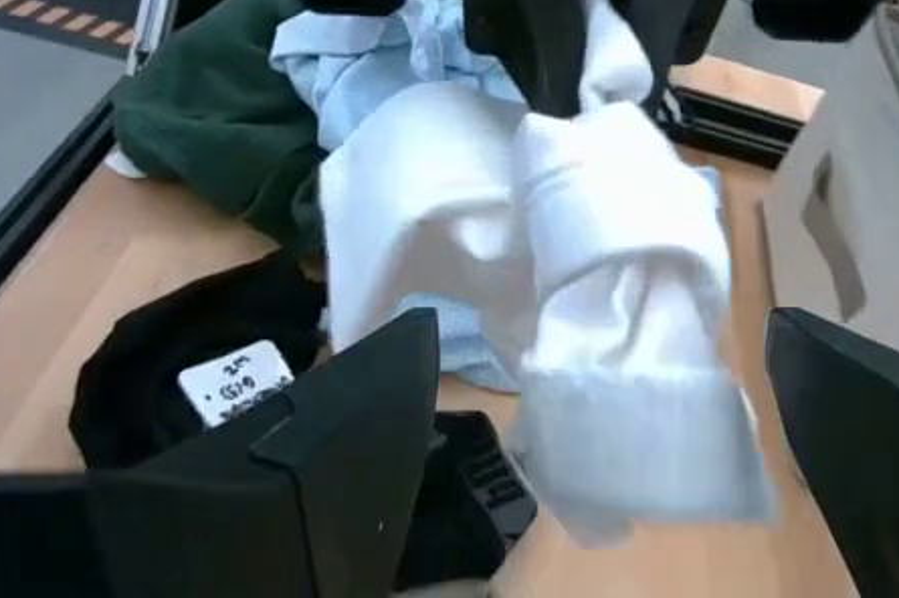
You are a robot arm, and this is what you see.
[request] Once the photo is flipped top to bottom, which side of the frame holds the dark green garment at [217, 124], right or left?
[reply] Left
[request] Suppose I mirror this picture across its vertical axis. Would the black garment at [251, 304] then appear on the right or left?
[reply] Right
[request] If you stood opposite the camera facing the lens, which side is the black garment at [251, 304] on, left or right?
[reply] Right
